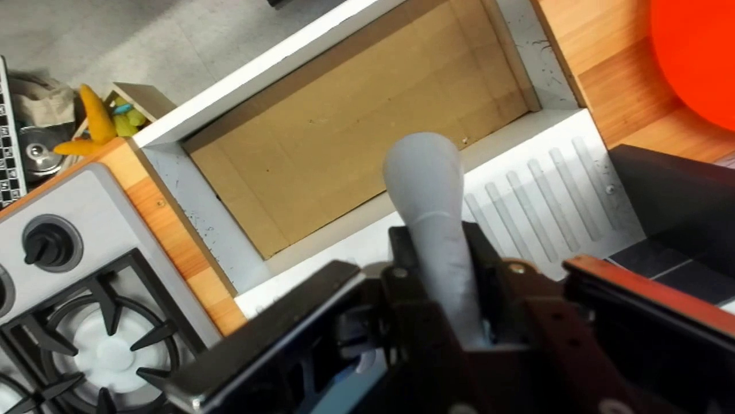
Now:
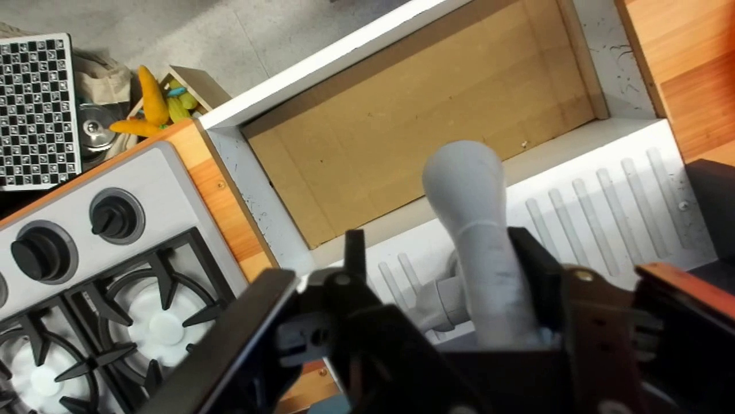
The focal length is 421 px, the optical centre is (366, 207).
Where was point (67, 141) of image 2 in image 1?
[9, 167]
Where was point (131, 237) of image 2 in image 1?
[70, 263]
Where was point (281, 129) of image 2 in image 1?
[223, 141]
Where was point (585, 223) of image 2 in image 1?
[522, 213]
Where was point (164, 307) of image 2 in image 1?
[109, 332]
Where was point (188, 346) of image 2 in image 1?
[139, 370]
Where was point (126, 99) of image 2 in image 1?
[71, 119]
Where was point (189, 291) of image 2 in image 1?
[135, 314]
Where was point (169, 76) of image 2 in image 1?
[113, 93]
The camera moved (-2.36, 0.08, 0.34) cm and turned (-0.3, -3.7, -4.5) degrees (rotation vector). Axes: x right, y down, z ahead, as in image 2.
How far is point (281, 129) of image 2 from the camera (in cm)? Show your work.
Same point in image 1: (223, 141)
Lens distortion: small
Without the rotation = (223, 141) rotated by (0.3, 3.7, 4.5) degrees = (258, 130)
Parallax in x = 258 − 281 = -23 px
Pixels from centre = 258 − 366 = -108 px
Depth = (focal length × move right − pixels from centre × move ahead) / parallax = (421 × (-2.36) − (-108) × 0.34) / (-23) = (-993.56 − (-36.72)) / (-23) = -956.84 / (-23) = 41.6 cm
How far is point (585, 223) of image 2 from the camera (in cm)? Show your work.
Same point in image 1: (522, 213)
Lens distortion: small
Without the rotation = (522, 213) rotated by (0.3, 3.7, 4.5) degrees = (553, 225)
Parallax in x = 553 − 585 = -32 px
Pixels from centre = 553 − 366 = 187 px
Depth = (focal length × move right − pixels from centre × move ahead) / parallax = (421 × (-2.36) − 187 × 0.34) / (-32) = (-993.56 − 63.58) / (-32) = -1057.14 / (-32) = 33.0 cm
